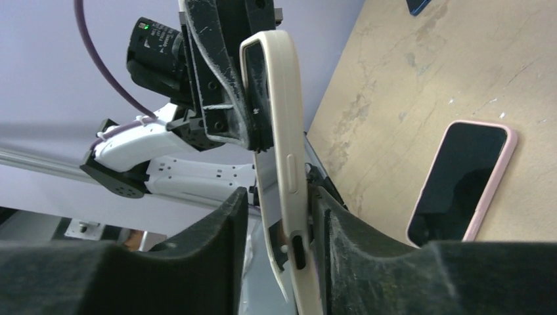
### does point column 503, row 139 exceed 20 centimeters in distance from the camera
Options: No | Yes
Yes

### How far is point column 456, row 50 beyond point column 534, row 167 as seen from the camera?
Options: 7 centimeters | 18 centimeters | 28 centimeters | 12 centimeters
12 centimeters

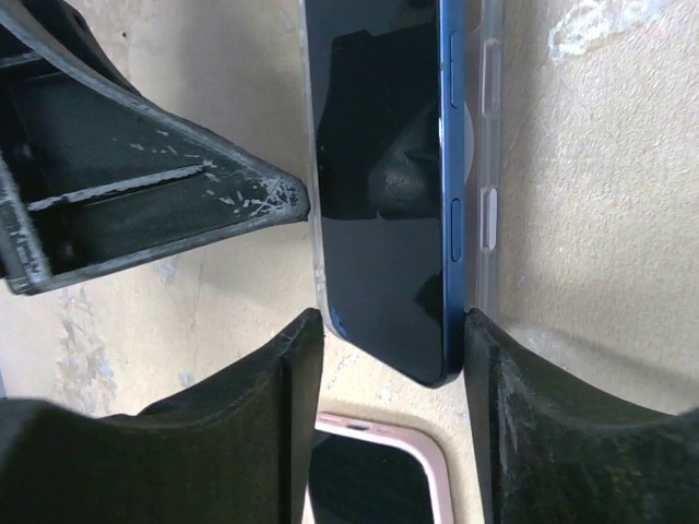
### does point column 483, row 367 exceed 5 centimeters in distance from the camera
Options: No | Yes
Yes

### How far is point column 157, row 43 beyond point column 3, row 111 as seen from the camera?
Options: 10 centimeters | 6 centimeters
10 centimeters

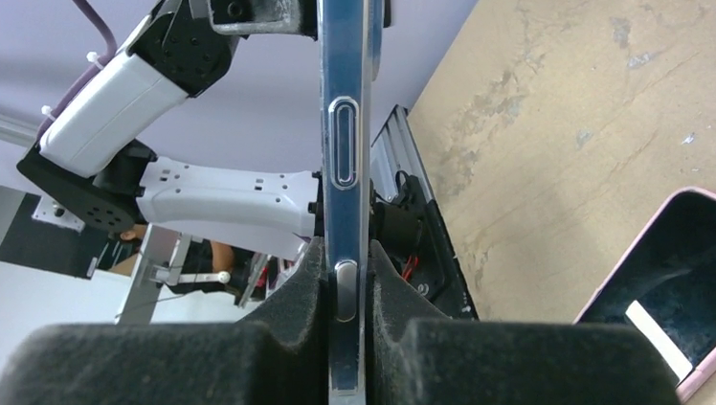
### does point column 162, row 376 exceed 1 centimeter in distance from the camera
Options: Yes | No
Yes

### How far is point column 440, row 277 beyond point column 220, row 350 as seen from the camera?
Options: 30 centimeters | 43 centimeters | 62 centimeters | 90 centimeters
43 centimeters

